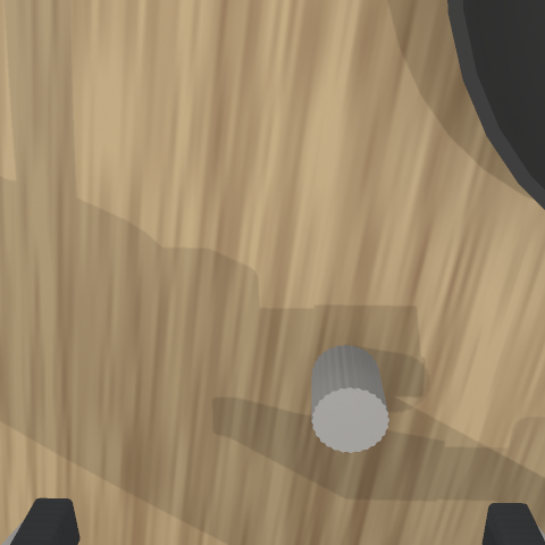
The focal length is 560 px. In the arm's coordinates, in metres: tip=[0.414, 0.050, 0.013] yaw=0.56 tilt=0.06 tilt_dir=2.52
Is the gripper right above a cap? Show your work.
Cap: pixel (348, 400)
Where the gripper would land: (287, 398)
Offset right in the image ≈ 0.018 m
Offset up in the image ≈ 0.015 m
Image right, in the arm's axes = (cos(yaw), sin(yaw)) = (cos(0.56), sin(0.56)) = (0.847, 0.531)
Image up, in the arm's axes = (-sin(yaw), cos(yaw)) = (-0.531, 0.847)
Move = offset right · image right + offset up · image up = 0.018 · (0.847, 0.531) + 0.015 · (-0.531, 0.847) = (0.007, 0.022) m
Target = tip + move = (0.414, 0.050) + (0.007, 0.022) = (0.421, 0.072) m
Length of the move = √(0.007² + 0.022²) = 0.023 m
Lined up (within 0.02 m)? 0.023 ≥ 0.02, so no
